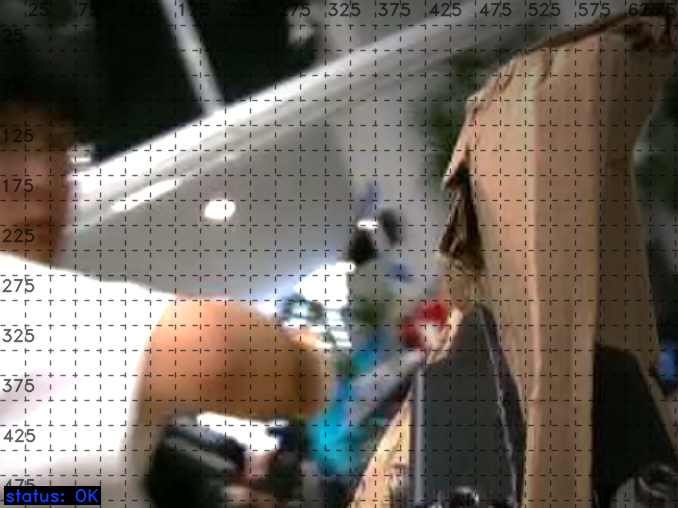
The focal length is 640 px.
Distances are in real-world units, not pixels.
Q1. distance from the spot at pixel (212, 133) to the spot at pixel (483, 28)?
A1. Measured in 3D, the distance from the spot at pixel (212, 133) to the spot at pixel (483, 28) is 133.5 centimeters.

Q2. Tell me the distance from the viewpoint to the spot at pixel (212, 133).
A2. The range from the camera to the spot at pixel (212, 133) is 273.3 centimeters.

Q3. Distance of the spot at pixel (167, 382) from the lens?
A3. The spot at pixel (167, 382) appears at a camera distance of 67.0 centimeters.

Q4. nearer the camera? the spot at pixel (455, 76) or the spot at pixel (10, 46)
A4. For the spot at pixel (455, 76) versus the spot at pixel (10, 46), closer to the camera is the spot at pixel (10, 46).

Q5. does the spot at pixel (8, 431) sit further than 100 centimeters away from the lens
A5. No

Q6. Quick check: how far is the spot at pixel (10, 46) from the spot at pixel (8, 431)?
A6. The real-world distance between the spot at pixel (10, 46) and the spot at pixel (8, 431) is approximately 34.6 centimeters.

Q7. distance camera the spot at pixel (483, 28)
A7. The spot at pixel (483, 28) has a depth from the camera of 310.3 centimeters.

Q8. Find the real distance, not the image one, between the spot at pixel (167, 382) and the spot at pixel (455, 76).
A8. The segment joining the spot at pixel (167, 382) and the spot at pixel (455, 76) has a length of 284.8 centimeters.

